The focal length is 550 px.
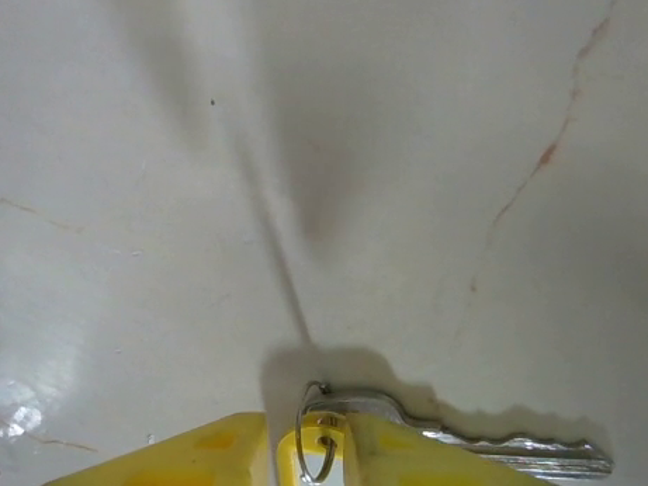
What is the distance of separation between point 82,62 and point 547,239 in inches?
3.22

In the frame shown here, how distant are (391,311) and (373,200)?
0.066 ft

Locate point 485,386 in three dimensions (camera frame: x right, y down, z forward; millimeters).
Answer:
(28, 25, 96)

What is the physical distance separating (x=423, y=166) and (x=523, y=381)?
1.59 inches

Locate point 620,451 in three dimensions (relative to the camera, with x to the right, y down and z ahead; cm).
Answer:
(4.9, 3.5, 9.4)

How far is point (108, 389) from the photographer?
0.125 metres

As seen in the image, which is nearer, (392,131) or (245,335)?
(392,131)

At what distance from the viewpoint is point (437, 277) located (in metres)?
0.090

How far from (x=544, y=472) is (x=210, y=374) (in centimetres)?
6.6

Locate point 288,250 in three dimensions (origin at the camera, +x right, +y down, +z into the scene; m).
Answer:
(-0.006, 0.001, 0.096)

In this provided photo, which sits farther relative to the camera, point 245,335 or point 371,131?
point 245,335

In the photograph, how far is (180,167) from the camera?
96 millimetres

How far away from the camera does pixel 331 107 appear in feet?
0.277

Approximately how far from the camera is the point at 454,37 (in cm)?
7.6

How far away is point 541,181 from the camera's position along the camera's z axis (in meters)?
0.080

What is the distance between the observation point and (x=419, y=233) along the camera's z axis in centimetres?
8.8

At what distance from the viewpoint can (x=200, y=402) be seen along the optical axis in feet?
0.386

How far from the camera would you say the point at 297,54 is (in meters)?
0.083

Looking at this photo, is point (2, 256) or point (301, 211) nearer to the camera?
point (301, 211)

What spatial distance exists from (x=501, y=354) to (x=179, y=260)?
2.36 inches

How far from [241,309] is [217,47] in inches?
1.86
